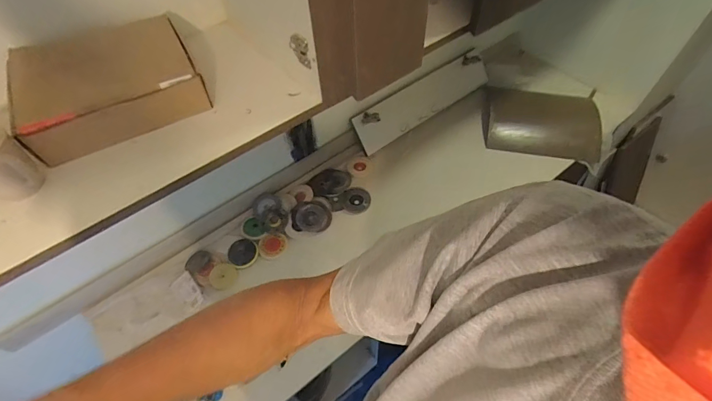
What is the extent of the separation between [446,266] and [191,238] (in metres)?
1.13

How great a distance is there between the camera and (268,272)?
1.19 metres

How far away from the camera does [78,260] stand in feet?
3.55

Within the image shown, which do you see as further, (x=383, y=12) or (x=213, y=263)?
(x=213, y=263)

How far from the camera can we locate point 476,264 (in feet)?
0.78

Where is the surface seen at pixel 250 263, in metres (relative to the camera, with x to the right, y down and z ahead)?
(-0.331, 0.198, 1.171)

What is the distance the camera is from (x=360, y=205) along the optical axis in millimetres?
1301

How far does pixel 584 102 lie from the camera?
185.8cm

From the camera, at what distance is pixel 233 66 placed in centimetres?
70.2

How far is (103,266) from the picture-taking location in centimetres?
111.8

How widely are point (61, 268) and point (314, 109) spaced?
3.063 feet

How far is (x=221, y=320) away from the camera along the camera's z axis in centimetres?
29.8

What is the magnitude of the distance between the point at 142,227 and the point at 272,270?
420 millimetres

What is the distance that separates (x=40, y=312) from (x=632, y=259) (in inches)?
53.86

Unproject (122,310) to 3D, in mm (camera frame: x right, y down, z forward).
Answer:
(-673, 315, 1074)

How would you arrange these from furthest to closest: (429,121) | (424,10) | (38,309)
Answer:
1. (429,121)
2. (38,309)
3. (424,10)

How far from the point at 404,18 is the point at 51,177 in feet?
2.15

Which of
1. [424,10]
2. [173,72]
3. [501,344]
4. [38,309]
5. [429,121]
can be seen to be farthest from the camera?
[429,121]

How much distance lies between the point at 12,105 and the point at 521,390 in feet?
2.48

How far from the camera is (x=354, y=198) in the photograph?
1.32 metres

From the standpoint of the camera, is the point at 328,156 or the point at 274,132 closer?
the point at 274,132

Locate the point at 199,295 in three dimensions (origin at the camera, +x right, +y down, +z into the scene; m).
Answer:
(-0.454, 0.276, 1.082)

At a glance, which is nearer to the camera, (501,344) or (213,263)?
(501,344)
